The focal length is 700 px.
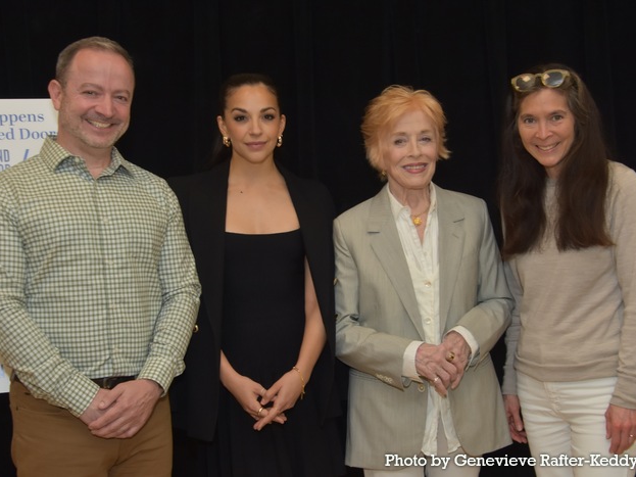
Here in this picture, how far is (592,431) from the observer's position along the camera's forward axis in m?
2.15

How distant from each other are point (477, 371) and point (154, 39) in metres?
2.04

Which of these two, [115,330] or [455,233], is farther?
[455,233]

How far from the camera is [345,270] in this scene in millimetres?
2442

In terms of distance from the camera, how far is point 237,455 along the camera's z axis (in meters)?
2.40

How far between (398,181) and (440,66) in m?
1.21

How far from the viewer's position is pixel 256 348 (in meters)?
2.41

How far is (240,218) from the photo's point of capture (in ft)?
8.09

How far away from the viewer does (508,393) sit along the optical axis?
8.18 ft

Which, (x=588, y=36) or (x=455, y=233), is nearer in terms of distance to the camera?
(x=455, y=233)

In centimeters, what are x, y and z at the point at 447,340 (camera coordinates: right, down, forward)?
(43, 33, 228)

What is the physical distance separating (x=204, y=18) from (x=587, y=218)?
194 cm

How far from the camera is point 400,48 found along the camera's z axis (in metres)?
3.38

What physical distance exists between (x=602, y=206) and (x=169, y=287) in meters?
1.38

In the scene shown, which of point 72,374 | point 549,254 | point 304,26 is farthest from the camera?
point 304,26

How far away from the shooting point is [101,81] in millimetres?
2096

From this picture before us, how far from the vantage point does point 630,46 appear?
355cm

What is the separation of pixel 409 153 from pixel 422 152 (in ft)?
0.14

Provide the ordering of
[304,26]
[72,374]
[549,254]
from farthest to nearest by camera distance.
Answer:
[304,26], [549,254], [72,374]

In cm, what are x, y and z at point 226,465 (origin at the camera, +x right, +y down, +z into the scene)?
(-32, 79, 243)

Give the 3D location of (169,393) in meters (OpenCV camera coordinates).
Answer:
(-0.51, 0.53, 2.40)

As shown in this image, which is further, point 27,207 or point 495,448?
point 495,448

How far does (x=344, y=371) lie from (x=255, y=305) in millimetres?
672
